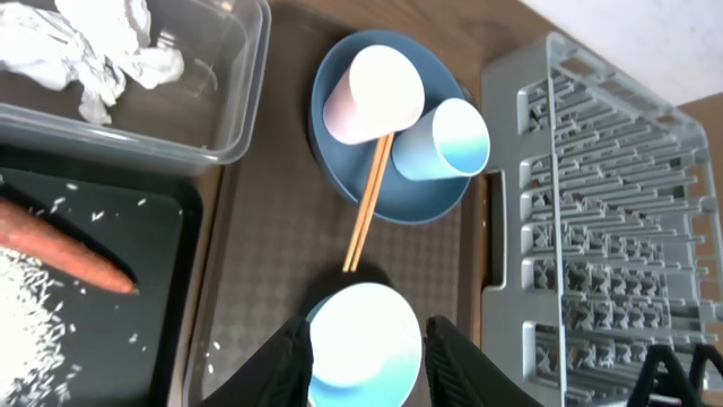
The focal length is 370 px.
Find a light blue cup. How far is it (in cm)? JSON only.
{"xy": [423, 147], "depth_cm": 36.2}
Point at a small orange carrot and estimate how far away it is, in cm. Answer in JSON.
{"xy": [31, 237], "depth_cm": 23.5}
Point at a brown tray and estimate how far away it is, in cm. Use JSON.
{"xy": [285, 215], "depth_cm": 34.5}
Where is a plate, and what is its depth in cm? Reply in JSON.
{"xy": [415, 202], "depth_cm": 40.3}
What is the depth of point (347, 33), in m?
0.412
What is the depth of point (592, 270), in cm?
56.4
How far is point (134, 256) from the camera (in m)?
0.279
